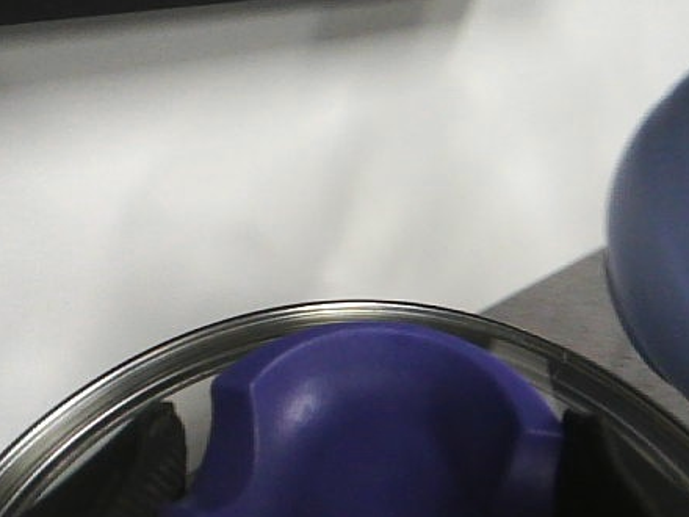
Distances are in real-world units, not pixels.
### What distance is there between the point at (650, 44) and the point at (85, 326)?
Approximately 19.5 in.

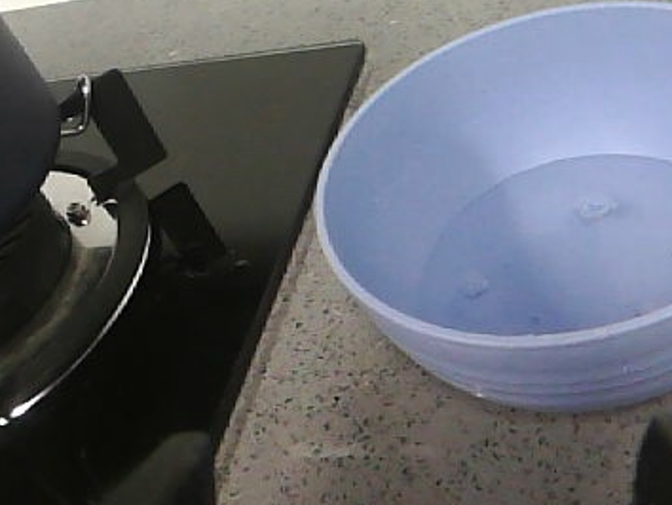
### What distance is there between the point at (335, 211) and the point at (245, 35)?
Approximately 10.7 in.

